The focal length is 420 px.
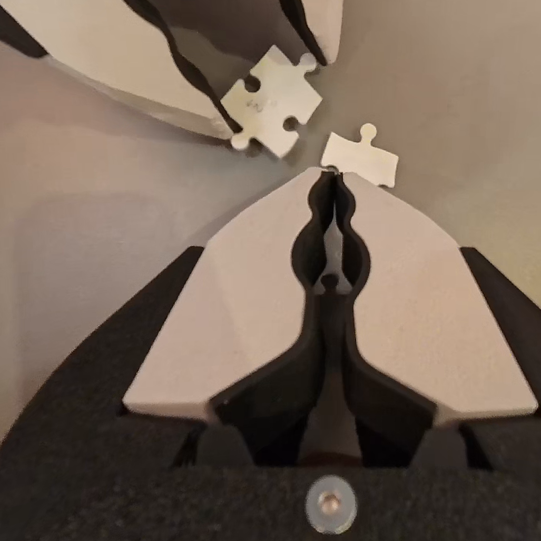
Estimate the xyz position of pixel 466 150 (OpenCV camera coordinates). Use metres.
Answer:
(0.070, -0.043, 0.136)

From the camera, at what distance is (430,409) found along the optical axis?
64 mm

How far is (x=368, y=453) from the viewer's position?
0.142 m

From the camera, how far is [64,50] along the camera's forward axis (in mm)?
98

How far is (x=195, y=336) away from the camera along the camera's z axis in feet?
0.259

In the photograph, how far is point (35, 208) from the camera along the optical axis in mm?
154

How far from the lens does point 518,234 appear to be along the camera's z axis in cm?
13.5

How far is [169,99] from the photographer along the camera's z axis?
0.372ft

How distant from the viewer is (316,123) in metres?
0.142

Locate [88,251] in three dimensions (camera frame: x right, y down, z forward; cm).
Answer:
(-5.8, -0.9, 15.2)

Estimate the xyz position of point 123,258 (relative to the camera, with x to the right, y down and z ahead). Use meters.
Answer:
(-0.047, -0.006, 0.151)

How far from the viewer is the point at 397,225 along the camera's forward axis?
0.098 metres
